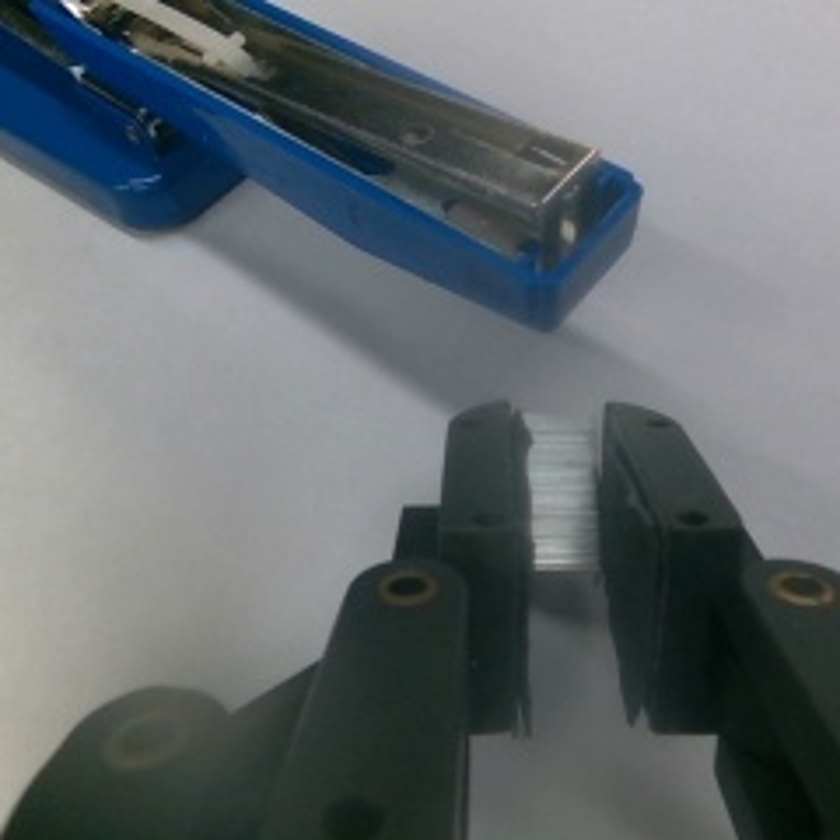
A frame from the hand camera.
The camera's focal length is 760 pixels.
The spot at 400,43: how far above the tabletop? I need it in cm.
approx. 0.0 cm

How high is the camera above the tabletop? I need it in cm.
approx. 11.4 cm

